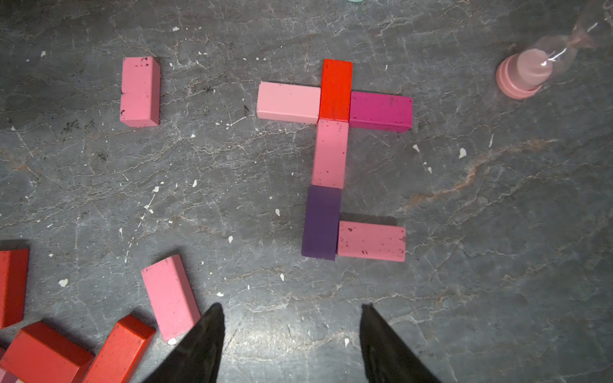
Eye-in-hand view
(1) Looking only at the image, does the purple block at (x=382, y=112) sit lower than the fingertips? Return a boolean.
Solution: False.
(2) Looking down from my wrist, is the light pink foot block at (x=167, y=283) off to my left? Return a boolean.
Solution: True
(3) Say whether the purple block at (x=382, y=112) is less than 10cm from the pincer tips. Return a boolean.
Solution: False
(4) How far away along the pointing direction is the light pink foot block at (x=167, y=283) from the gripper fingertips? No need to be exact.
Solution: 3in.
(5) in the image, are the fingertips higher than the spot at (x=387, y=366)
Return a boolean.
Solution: True.
